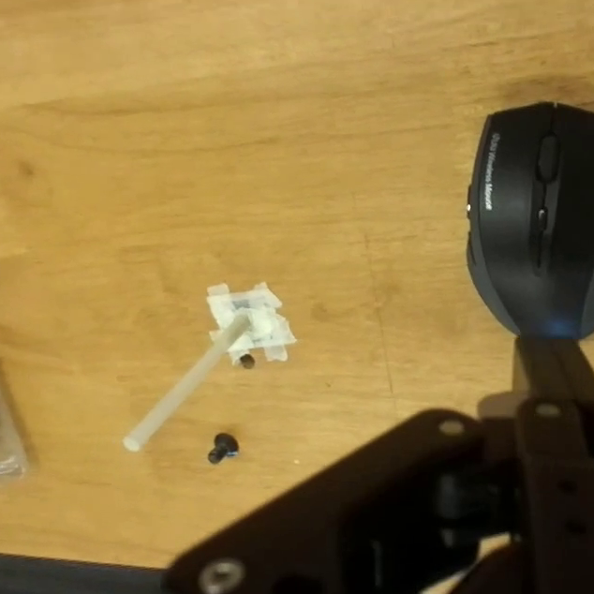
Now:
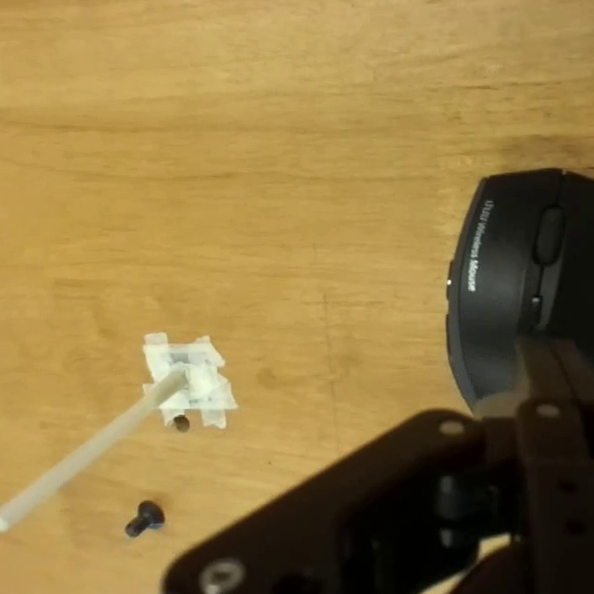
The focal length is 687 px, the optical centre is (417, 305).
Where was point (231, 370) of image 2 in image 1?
[288, 309]
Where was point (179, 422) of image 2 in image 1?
[245, 360]
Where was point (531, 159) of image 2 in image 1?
[532, 101]
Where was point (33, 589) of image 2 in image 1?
[122, 524]
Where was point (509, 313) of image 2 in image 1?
[521, 226]
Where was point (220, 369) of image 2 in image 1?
[278, 310]
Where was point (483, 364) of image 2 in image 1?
[506, 276]
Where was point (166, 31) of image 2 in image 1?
[205, 19]
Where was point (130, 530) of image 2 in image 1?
[212, 459]
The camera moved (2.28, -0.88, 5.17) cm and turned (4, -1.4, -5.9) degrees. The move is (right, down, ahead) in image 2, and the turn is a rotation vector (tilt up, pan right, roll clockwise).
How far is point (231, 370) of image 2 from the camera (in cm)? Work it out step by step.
In image 1: (288, 309)
Lens distortion: small
Corrected for the turn = (288, 309) rotated by (-4, 1.4, 5.9) degrees = (303, 344)
Shift in x = 303 − 231 = 72 px
Pixels from centre = 303 − 417 = -114 px
Depth = (focal length × move right − pixels from centre × move ahead) ÷ shift = (687 × 2.28 − (-114) × 5.17) ÷ 72 = (1566.36 − (-589.38)) ÷ 72 = 2155.74 ÷ 72 = 29.9 cm
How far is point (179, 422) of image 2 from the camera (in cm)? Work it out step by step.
In image 1: (245, 360)
Lens distortion: small
Corrected for the turn = (245, 360) rotated by (-4, 1.4, 5.9) degrees = (254, 391)
Shift in x = 254 − 179 = 75 px
Pixels from centre = 254 − 417 = -163 px
Depth = (focal length × move right − pixels from centre × move ahead) ÷ shift = (687 × 2.28 − (-163) × 5.17) ÷ 75 = (1566.36 − (-842.71)) ÷ 75 = 2409.07 ÷ 75 = 32.1 cm
